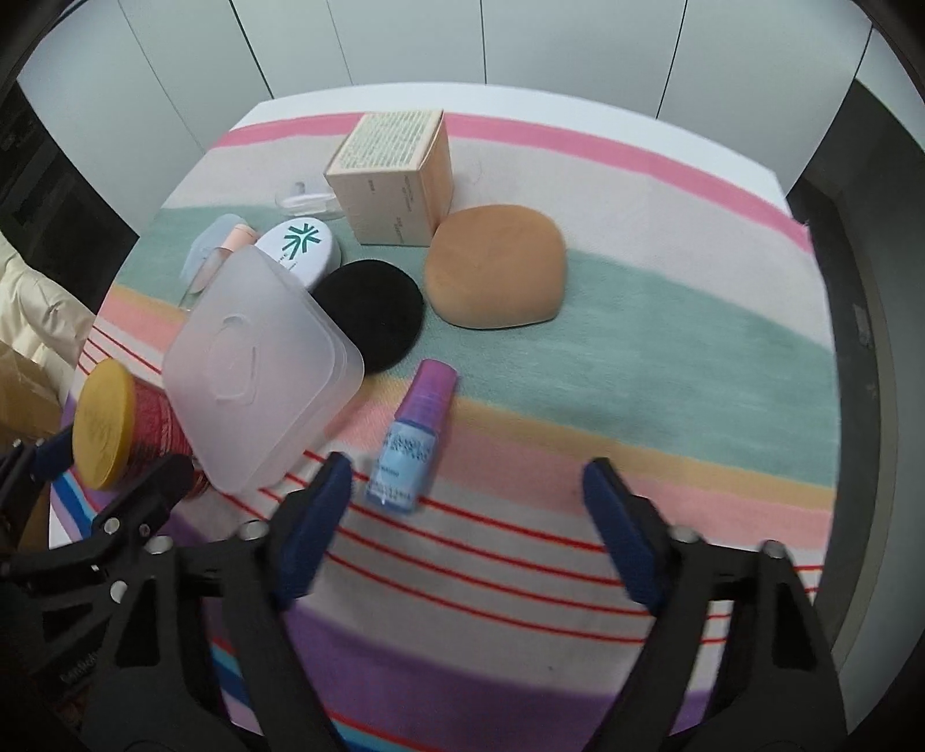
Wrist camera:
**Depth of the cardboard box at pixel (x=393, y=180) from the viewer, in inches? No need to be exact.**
5

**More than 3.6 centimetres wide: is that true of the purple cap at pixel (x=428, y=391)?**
No

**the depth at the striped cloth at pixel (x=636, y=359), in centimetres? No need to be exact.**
14

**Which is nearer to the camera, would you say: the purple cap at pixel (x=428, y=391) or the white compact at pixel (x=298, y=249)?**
purple cap

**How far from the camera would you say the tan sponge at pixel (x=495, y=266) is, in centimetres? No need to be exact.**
14

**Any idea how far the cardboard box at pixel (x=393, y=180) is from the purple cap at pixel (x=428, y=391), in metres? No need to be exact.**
0.08

